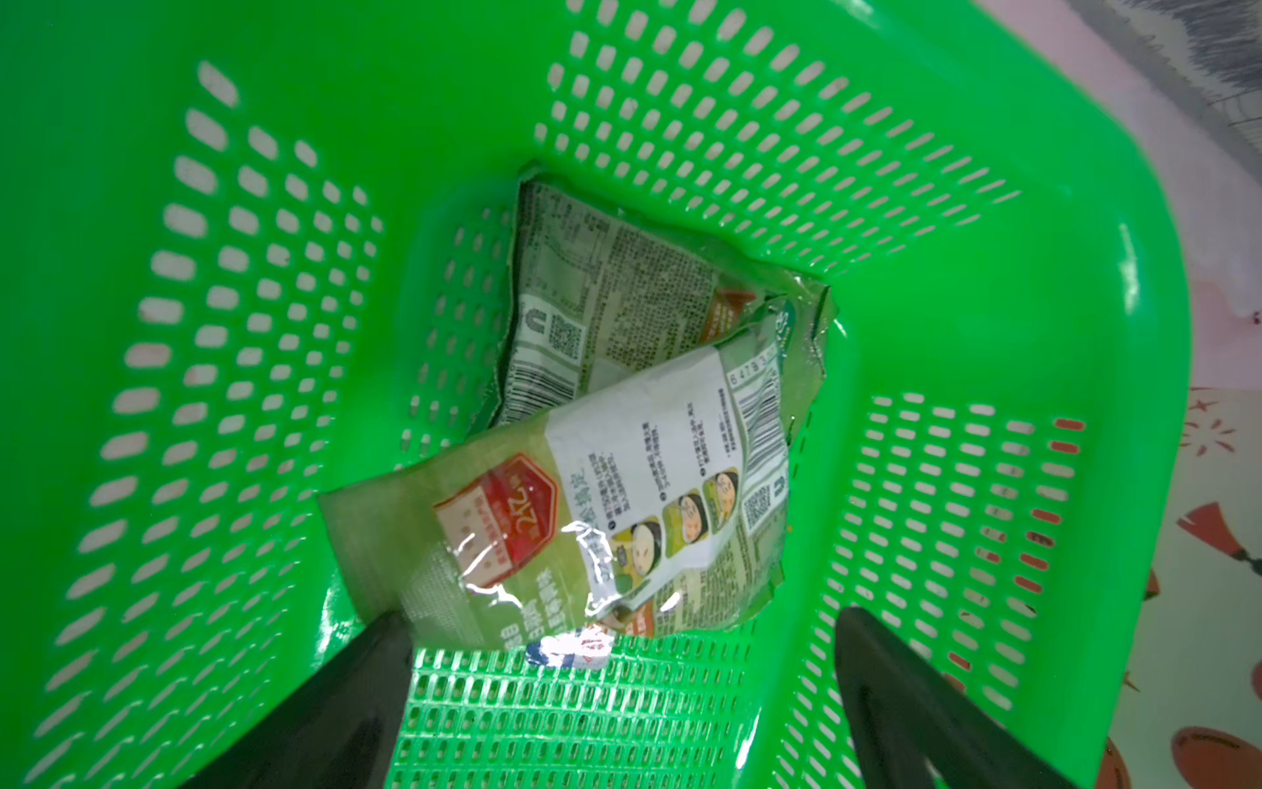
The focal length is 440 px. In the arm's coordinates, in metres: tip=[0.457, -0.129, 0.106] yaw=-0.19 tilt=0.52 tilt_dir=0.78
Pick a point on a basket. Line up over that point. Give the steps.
Basket: at (265, 166)
Where the gripper would land: (601, 593)
Error right in the picture: about -0.070 m
Error up in the picture: about 0.093 m
Picture right, in the arm's axes = (cos(yaw), sin(yaw)) = (cos(-0.19), sin(-0.19)) = (0.982, -0.189)
Picture up, in the arm's axes = (-sin(yaw), cos(yaw)) = (0.189, 0.982)
Move = error right * picture right + error up * picture up = -0.070 * (0.982, -0.189) + 0.093 * (0.189, 0.982) = (-0.051, 0.105) m
Goal = tip + move = (0.457, -0.129) + (-0.051, 0.105) = (0.406, -0.024) m
Length of the move = sqrt((-0.051)^2 + 0.105^2) = 0.117 m
Lined up to begin with (within 0.02 m)? 0.117 >= 0.02, so no
